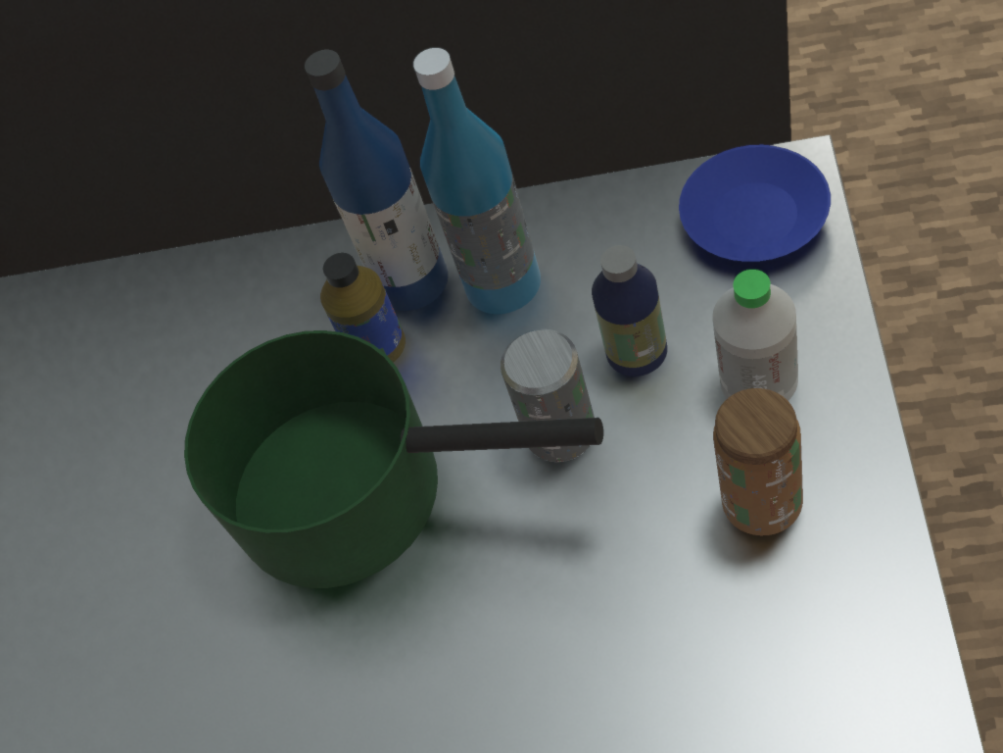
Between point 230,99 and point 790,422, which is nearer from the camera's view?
point 790,422

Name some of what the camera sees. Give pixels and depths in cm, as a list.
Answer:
- bottle [360, 305]: 127.9 cm

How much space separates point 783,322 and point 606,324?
158mm

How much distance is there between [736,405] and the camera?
1.098 m

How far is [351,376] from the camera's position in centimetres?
129.5

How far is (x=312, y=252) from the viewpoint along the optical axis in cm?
145.2

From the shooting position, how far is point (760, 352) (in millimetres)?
1168

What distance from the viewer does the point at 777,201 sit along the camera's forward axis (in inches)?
53.77

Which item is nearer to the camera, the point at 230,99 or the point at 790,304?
the point at 790,304

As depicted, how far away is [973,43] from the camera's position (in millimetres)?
2662

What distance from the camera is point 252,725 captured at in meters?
1.178

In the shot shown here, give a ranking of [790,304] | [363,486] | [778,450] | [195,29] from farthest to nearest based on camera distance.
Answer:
[195,29]
[363,486]
[790,304]
[778,450]

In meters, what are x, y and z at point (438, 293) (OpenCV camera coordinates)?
(-0.062, -0.082, 1.386)

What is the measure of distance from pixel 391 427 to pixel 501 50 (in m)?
0.639

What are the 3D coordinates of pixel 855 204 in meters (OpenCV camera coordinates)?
(0.634, -0.308, 2.510)

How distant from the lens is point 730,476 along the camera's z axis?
3.642 ft

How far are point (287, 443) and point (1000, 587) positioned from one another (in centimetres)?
123.2

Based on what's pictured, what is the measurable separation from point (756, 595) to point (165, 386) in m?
0.618
